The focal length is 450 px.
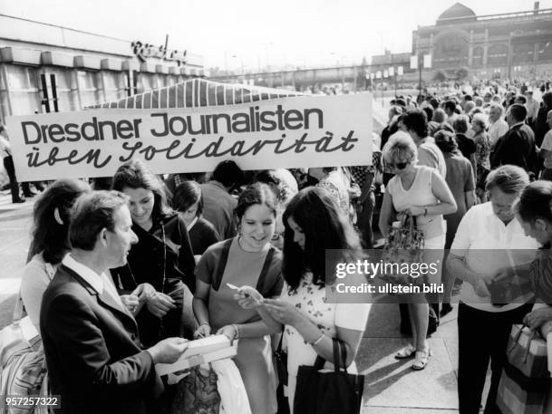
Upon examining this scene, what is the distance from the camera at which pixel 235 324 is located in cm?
228

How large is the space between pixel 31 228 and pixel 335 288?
154 cm

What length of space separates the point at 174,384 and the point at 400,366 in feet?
6.94

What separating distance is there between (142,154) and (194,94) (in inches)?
23.4

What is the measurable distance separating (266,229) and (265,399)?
0.86 meters

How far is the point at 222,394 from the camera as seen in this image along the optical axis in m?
2.08

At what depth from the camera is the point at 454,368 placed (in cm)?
355

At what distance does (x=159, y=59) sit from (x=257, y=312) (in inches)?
1336

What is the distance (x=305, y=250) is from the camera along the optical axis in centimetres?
203

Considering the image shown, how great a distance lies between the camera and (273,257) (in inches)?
95.4

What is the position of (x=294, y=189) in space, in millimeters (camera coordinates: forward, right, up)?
(4270, 170, 162)

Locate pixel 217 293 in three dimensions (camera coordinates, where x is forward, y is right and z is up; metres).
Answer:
(2.42, -0.31, -0.46)

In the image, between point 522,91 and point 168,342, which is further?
point 522,91

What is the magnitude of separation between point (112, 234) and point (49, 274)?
559 millimetres

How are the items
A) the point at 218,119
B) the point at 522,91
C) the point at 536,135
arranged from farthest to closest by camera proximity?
1. the point at 522,91
2. the point at 536,135
3. the point at 218,119

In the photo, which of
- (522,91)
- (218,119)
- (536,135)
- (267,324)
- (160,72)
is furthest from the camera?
(160,72)

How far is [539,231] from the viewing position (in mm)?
2103

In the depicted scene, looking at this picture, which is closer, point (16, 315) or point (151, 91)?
point (16, 315)

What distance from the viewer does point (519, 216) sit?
7.08ft

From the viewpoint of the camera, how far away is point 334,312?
1.96 metres

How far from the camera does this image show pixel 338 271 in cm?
196

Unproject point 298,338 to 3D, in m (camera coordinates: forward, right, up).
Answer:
(2.03, 0.10, -0.59)
